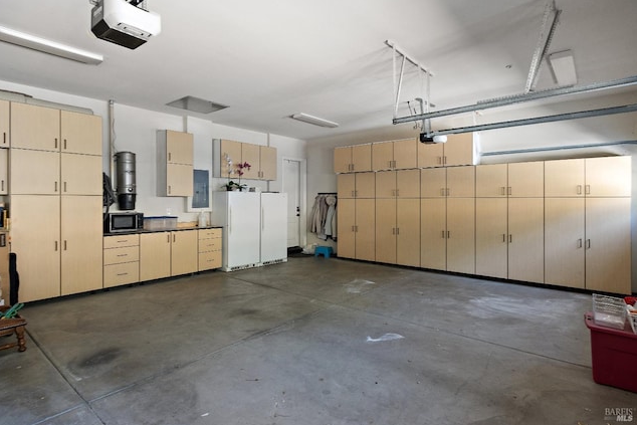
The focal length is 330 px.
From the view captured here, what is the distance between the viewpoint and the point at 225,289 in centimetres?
505

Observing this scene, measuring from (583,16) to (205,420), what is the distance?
14.1ft

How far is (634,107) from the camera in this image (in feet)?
10.2

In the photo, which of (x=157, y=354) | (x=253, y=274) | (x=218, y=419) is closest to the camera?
(x=218, y=419)

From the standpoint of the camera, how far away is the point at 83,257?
182 inches

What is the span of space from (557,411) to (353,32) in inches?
134

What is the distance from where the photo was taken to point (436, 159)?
6.13m

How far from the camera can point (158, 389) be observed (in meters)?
2.39

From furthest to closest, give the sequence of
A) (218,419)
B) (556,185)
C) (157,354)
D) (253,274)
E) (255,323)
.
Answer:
(253,274) > (556,185) > (255,323) > (157,354) > (218,419)

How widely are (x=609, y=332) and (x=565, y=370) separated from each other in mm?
512

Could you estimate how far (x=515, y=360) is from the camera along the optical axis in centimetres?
285

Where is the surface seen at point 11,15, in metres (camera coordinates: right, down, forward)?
(-2.61, -1.67, 2.81)

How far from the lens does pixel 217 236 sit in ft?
20.6

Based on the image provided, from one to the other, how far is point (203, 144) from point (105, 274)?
116 inches

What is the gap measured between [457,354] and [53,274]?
497cm

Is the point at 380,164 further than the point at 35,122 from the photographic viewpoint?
Yes

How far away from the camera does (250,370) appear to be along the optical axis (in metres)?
2.67

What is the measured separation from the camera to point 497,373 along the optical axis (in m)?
2.64

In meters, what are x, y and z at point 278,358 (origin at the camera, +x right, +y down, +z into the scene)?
(-0.34, 1.26, 2.88)

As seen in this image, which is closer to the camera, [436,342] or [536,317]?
[436,342]

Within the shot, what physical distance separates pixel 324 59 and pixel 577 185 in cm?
418

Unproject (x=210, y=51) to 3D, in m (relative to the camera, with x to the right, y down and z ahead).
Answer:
(-1.15, -1.72, 3.54)

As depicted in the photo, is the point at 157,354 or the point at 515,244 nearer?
the point at 157,354
